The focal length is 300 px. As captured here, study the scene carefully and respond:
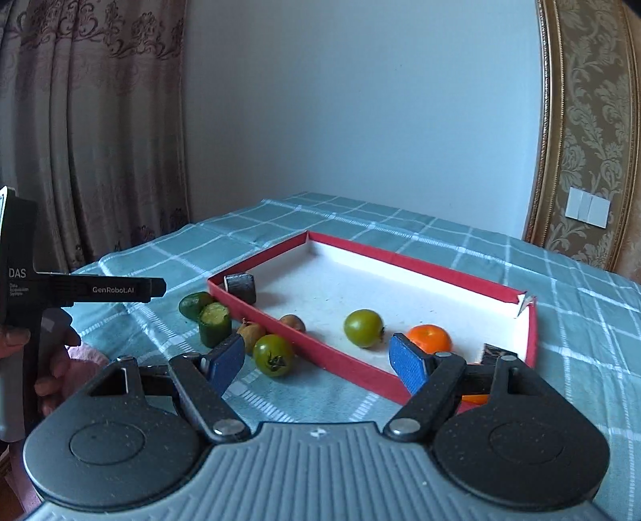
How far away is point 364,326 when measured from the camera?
0.831 feet

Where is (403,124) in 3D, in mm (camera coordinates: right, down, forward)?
(255, -419, 788)

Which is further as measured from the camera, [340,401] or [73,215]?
[73,215]

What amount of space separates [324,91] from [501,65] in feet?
1.83

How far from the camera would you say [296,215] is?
62.5 cm

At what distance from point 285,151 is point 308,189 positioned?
153 millimetres

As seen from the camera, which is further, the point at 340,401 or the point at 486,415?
the point at 340,401

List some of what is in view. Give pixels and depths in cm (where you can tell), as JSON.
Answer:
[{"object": "box", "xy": [353, 367], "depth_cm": 21.7}, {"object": "brown fruit", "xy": [250, 334]}]

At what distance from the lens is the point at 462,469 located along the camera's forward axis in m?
0.04

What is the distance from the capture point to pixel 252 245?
0.47 m

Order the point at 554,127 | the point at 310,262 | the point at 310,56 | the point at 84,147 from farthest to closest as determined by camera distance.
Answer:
1. the point at 310,56
2. the point at 84,147
3. the point at 554,127
4. the point at 310,262

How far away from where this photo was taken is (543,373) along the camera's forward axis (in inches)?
8.68

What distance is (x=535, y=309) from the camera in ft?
0.85

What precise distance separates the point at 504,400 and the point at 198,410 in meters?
0.07

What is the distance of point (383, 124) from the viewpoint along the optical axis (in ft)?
2.65

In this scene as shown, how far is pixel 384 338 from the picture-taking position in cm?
27.8

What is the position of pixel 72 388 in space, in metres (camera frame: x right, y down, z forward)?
(-0.208, 0.103, 0.176)

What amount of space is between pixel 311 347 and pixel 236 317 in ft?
0.31
